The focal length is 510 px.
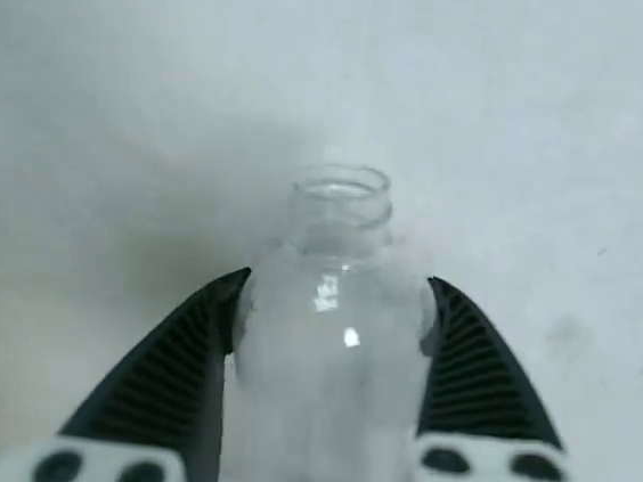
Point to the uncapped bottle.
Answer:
(334,326)

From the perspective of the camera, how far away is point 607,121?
110mm

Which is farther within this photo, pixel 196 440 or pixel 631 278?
pixel 631 278

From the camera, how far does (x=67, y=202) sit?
0.120m

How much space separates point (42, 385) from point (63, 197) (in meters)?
0.057

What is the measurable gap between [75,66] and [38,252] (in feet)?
0.152

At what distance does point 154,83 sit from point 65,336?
7.1 cm

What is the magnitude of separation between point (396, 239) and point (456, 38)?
0.148ft

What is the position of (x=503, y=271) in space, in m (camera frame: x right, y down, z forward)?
(0.043, 0.007, 0.123)

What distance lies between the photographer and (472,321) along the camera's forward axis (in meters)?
0.110

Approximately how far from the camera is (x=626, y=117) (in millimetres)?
110

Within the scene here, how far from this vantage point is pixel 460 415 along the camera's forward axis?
3.53 inches

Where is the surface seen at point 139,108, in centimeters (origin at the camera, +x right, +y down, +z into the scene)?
(-4.0, -2.9, 11.3)

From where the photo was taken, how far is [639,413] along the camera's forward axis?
0.453 ft

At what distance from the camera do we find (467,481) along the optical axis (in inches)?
2.91

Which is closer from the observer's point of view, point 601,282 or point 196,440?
point 196,440

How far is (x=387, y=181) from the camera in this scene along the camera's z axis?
0.117 meters
